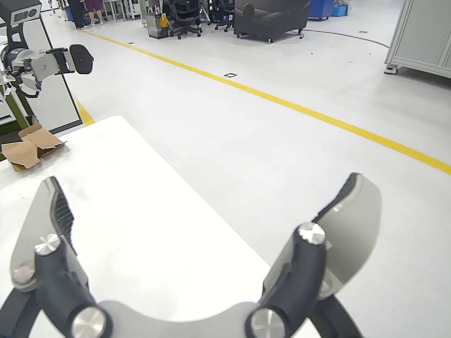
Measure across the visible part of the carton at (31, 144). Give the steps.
Physical size ≈ 13.8 cm
Endpoints: (9, 161), (49, 132)
Size in pixels = sqrt((49 - 9)^2 + (161 - 132)^2) = 49 px
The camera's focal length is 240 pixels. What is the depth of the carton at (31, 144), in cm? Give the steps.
Depth = focal length * physical size / size in pixels = 240 * 13.8 / 49 = 67.6 cm
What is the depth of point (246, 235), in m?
1.110
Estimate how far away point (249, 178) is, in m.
1.413
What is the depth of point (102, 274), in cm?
40.1
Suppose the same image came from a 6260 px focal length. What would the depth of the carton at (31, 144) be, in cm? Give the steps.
Depth = focal length * physical size / size in pixels = 6260 * 13.8 / 49 = 1763.0 cm
